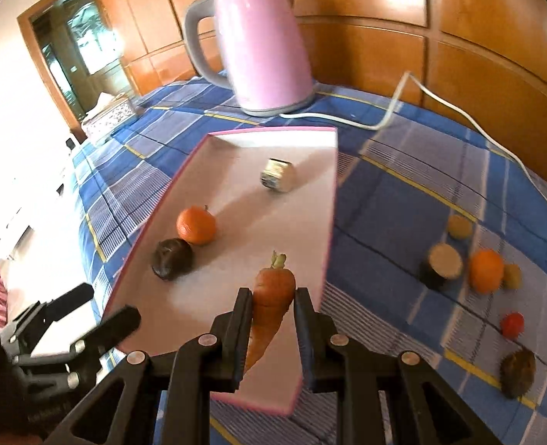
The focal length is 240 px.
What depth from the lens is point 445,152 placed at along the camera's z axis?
0.854 feet

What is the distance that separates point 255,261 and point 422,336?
0.159 meters

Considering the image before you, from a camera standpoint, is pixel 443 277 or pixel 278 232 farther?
pixel 278 232

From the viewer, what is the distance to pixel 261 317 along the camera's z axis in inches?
4.29

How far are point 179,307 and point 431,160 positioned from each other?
34.1 cm

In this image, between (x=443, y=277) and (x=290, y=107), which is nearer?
(x=443, y=277)

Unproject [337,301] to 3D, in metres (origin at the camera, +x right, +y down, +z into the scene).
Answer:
(0.051, 0.063, 0.177)

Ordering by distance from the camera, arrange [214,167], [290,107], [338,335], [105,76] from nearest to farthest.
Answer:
[338,335] < [214,167] < [290,107] < [105,76]

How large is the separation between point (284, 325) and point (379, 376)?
0.378ft

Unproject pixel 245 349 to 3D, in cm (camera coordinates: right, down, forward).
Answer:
(-1.1, 4.8, 8.0)

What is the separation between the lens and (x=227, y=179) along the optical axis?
28.7cm

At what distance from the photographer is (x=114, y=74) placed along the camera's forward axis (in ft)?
9.382

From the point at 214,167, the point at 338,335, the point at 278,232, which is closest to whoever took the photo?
the point at 338,335

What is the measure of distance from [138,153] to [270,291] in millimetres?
453

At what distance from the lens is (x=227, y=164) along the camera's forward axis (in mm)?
306

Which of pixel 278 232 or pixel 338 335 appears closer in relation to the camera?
pixel 338 335

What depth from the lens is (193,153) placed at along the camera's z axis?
29.8 cm

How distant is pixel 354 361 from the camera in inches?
2.53

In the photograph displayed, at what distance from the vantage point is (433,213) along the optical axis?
8.34 inches

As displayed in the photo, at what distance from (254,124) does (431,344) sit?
38.0 centimetres

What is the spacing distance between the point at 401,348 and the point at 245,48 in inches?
16.31

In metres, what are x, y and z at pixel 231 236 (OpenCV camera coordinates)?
(-0.041, 0.013, 0.231)

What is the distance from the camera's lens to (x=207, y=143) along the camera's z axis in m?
0.322
